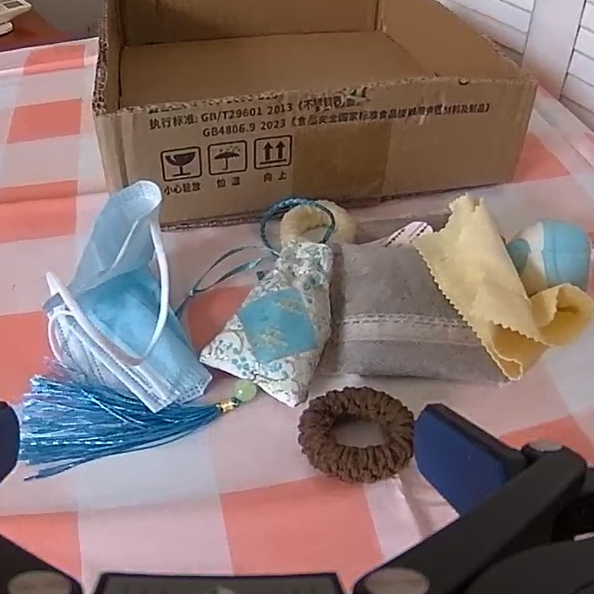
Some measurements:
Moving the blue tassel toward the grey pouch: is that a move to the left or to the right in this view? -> Right
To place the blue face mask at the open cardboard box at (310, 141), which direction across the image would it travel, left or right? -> Right
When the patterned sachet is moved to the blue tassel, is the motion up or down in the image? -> Down
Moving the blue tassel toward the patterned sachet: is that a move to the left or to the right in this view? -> Right
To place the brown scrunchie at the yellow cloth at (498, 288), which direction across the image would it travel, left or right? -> Right
